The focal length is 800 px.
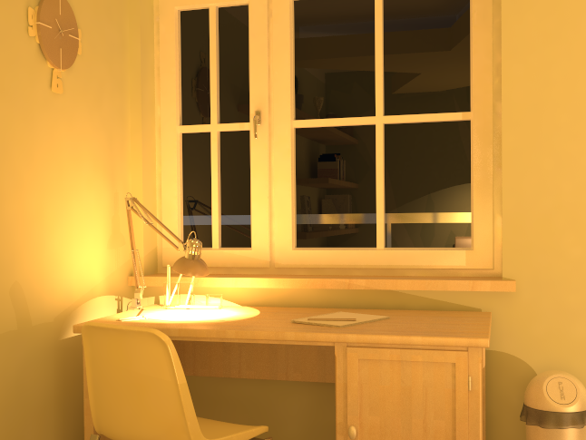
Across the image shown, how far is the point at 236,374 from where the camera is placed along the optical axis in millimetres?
3283

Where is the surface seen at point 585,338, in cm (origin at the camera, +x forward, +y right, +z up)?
(303, 108, -44)

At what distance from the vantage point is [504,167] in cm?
309

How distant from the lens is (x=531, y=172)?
3.07 m

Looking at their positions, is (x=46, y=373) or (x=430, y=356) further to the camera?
(x=46, y=373)

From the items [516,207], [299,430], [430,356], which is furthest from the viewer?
[299,430]

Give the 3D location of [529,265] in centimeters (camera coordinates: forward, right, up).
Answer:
(307, 89, -17)

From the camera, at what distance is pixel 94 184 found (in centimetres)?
315

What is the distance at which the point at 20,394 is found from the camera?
2.63 meters

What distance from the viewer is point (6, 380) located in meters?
2.56

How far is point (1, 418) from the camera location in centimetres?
253

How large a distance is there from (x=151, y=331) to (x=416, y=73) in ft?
5.56

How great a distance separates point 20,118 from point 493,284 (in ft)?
5.93

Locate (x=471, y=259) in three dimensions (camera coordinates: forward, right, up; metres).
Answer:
(3.25, 0.71, -0.16)

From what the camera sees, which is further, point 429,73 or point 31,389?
point 429,73

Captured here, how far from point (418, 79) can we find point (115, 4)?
4.24 feet

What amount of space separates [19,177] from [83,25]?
0.75 meters

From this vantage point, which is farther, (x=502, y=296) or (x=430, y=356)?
(x=502, y=296)

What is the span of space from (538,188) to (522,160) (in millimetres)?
120

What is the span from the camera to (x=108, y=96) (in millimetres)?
3274

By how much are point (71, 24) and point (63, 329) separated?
1124 millimetres

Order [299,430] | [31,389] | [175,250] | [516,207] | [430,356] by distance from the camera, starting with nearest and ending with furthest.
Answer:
[430,356], [31,389], [516,207], [299,430], [175,250]

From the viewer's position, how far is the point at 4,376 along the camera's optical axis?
8.35 ft
